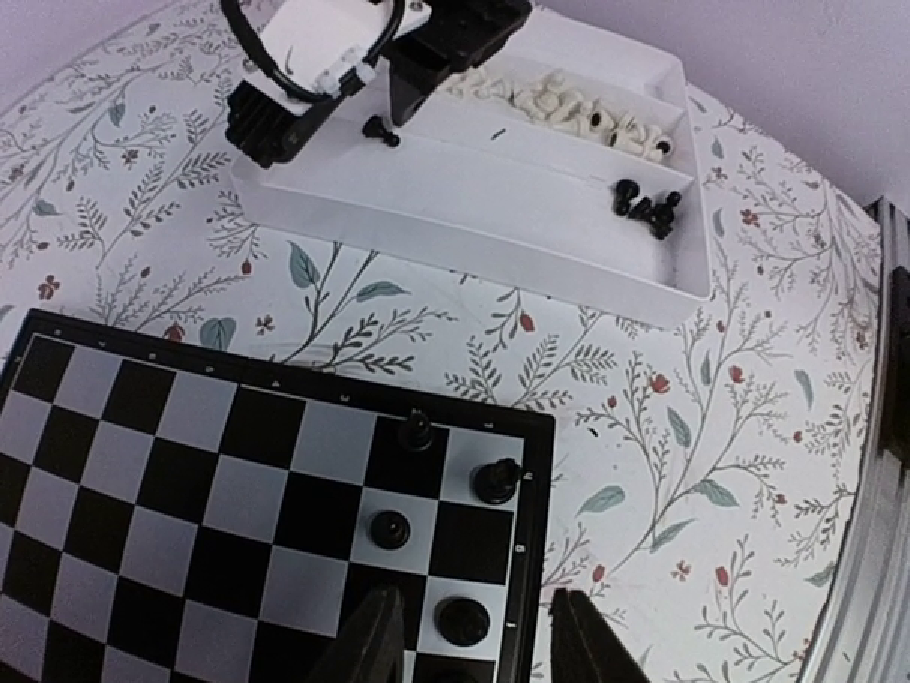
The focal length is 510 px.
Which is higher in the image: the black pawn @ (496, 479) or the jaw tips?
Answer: The black pawn @ (496, 479).
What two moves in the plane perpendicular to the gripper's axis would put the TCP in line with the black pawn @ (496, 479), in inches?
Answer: Right: 0.3 inches and down: 1.7 inches.
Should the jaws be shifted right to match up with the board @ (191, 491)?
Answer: No.
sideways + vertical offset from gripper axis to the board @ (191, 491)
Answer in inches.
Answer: Left: 4.7 inches and down: 1.8 inches.
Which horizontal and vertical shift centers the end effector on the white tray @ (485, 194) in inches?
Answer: Right: 0.2 inches and up: 1.8 inches.
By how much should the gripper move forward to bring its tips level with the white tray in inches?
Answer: 9.8 inches.
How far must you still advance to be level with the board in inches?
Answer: 3.1 inches.
